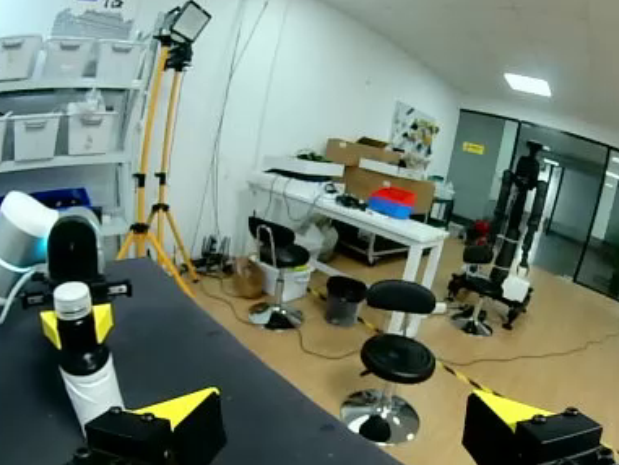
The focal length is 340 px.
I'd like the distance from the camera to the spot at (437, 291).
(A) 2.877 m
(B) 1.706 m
A
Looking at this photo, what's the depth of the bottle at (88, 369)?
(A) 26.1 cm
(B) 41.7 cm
A
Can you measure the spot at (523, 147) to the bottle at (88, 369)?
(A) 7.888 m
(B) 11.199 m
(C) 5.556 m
C
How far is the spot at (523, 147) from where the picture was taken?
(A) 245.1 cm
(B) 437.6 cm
B
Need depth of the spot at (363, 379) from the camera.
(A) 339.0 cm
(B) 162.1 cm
B
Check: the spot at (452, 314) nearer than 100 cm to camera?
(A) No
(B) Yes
A
